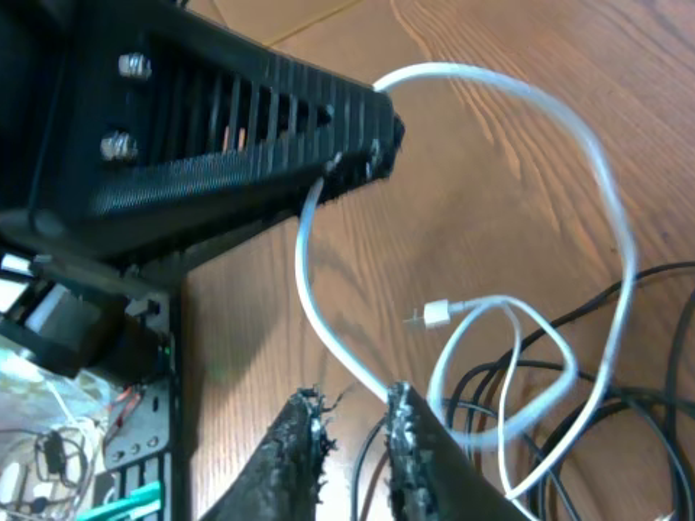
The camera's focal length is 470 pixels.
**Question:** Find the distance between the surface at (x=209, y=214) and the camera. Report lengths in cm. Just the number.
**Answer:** 11.1

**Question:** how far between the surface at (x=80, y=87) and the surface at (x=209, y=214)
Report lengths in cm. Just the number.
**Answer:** 4.1

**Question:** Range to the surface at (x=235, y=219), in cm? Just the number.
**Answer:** 11.8

